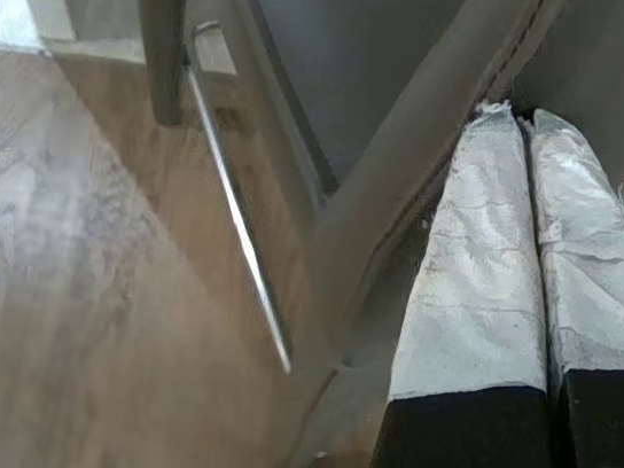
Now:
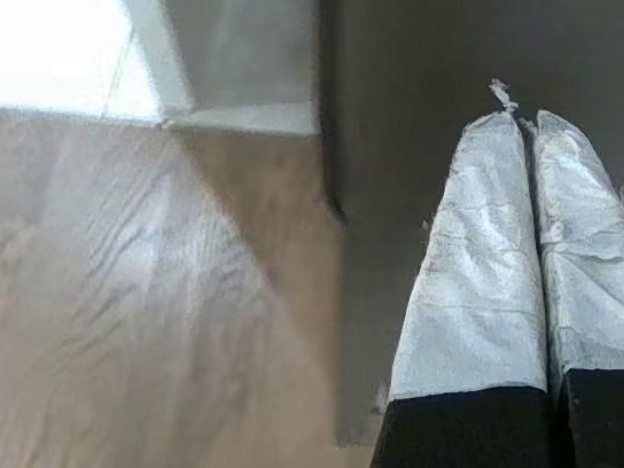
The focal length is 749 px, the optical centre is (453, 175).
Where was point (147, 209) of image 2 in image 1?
[27, 133]
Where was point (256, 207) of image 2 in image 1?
[139, 134]
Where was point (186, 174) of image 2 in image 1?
[68, 102]
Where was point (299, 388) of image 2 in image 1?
[180, 303]
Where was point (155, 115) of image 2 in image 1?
[35, 42]
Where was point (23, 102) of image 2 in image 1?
out of view
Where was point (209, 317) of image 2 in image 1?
[90, 237]
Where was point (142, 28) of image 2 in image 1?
out of view
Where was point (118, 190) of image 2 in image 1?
out of view
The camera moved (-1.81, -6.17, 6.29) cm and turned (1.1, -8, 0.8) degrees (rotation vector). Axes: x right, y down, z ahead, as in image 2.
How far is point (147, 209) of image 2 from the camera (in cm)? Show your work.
In image 1: (27, 133)
Lens distortion: small
Without the rotation = (27, 133) rotated by (-1.1, 8, -0.8) degrees = (156, 155)
Disparity in y = 155 - 209 = -54 px
Pixels from centre = 155 - 175 = -20 px
Depth = (focal length · move down - pixels from centre · move ahead) / disparity = (749 · (-6.17) - (-20) · 6.29) / (-54) = (-4621.33 - (-125.8)) / (-54) = -4495.53 / (-54) = 83.3 cm
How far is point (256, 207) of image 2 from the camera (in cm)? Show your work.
In image 1: (139, 134)
Lens distortion: small
Without the rotation = (139, 134) rotated by (-1.1, 8, -0.8) degrees = (256, 153)
Disparity in y = 153 - 207 = -54 px
Pixels from centre = 153 - 175 = -22 px
Depth = (focal length · move down - pixels from centre · move ahead) / disparity = (749 · (-6.17) - (-22) · 6.29) / (-54) = (-4621.33 - (-138.38)) / (-54) = -4482.95 / (-54) = 83.0 cm
